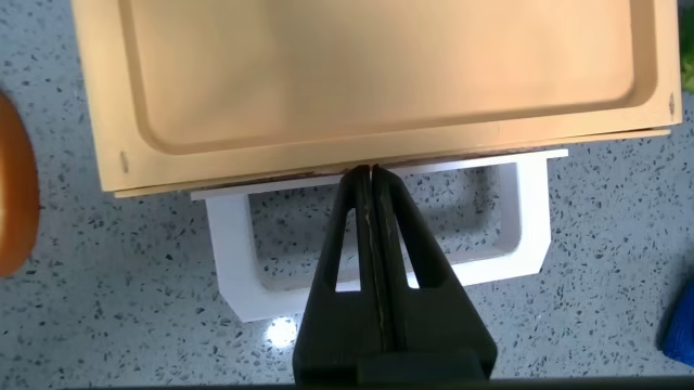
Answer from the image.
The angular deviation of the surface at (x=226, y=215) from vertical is 85°.
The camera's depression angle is 80°.
